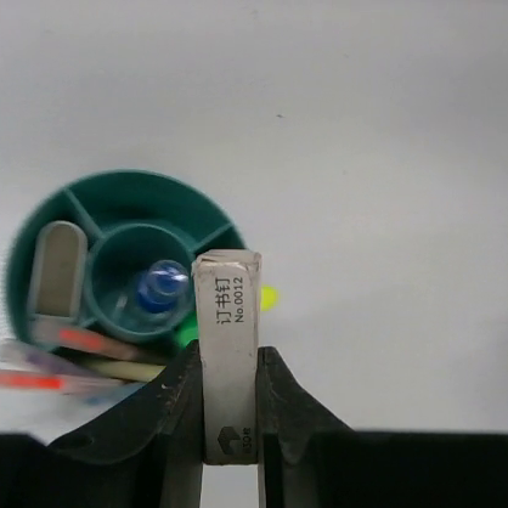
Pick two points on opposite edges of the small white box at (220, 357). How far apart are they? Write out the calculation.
True size ≈ 1.4 cm
Edges: (201, 357), (257, 357)
Apparent size = 257 - 201 = 56 px
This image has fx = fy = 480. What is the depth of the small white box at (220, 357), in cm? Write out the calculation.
Depth = focal length * true size / apparent size = 480 * 1.4 / 56 = 12.0 cm
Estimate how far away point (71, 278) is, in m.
0.295
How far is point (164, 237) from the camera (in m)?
0.272
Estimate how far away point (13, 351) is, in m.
0.239
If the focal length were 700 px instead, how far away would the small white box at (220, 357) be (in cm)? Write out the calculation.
Depth = focal length * true size / apparent size = 700 * 1.4 / 56 = 17.5 cm
